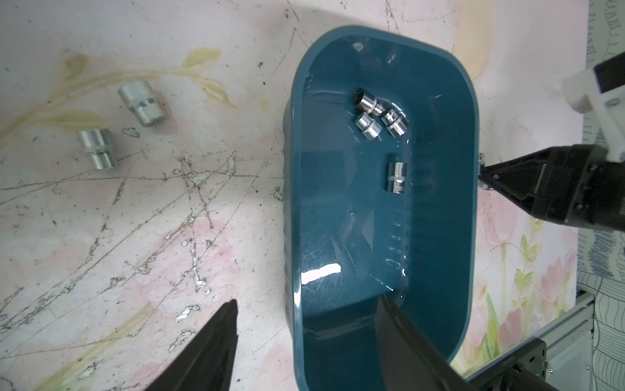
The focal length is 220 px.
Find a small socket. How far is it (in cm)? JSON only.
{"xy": [137, 95], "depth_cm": 13.7}
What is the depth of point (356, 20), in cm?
21.1
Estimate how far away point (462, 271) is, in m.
0.19
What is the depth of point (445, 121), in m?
0.20
